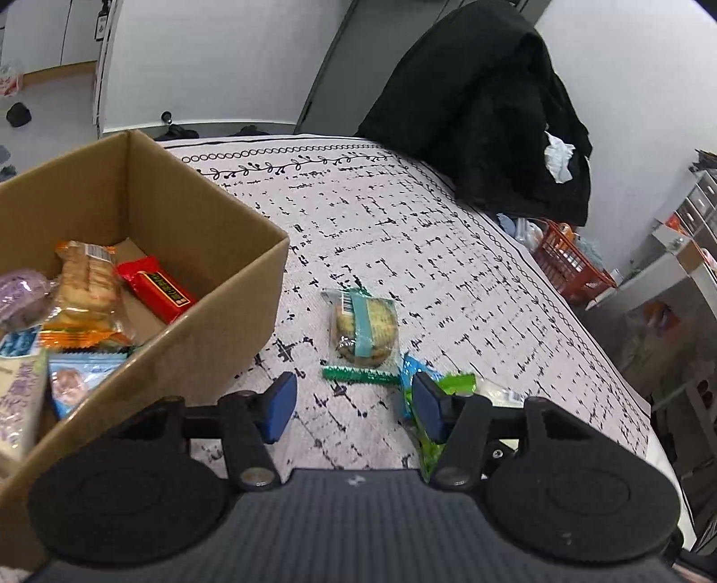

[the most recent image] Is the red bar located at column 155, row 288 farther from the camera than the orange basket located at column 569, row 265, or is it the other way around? the orange basket
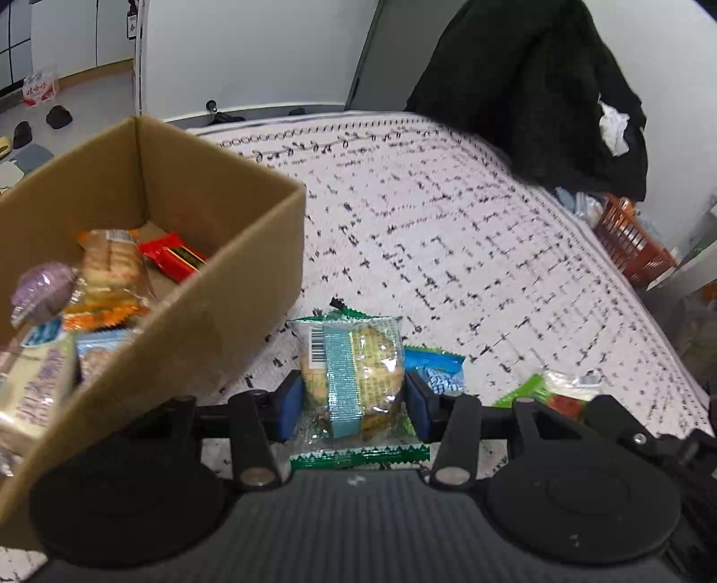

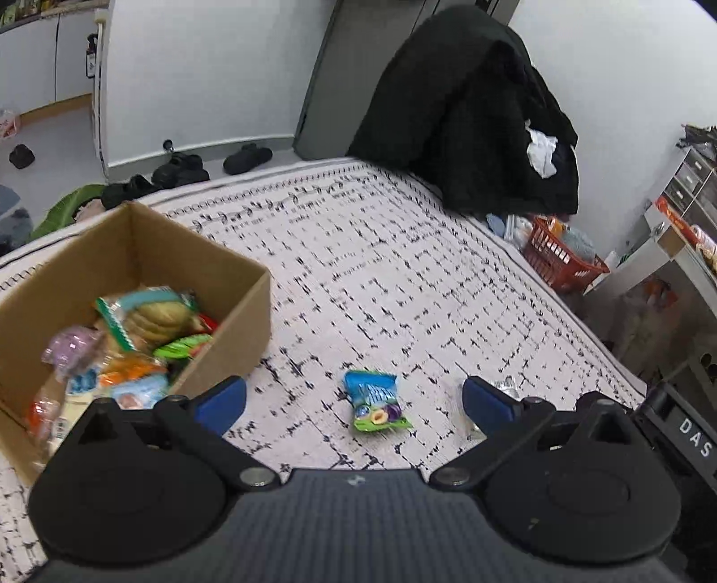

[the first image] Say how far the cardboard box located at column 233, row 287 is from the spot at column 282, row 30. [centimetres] approx. 132.9 cm
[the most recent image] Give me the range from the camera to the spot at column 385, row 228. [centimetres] approx. 42.4 cm
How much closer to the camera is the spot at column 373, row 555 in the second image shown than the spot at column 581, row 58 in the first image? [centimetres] 50.6 cm
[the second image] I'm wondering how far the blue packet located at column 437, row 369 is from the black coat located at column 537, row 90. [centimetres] approx. 40.0 cm
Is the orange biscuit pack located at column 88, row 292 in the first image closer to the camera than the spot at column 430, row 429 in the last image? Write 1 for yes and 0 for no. 1
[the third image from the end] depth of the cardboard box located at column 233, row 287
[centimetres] approx. 11.7 cm
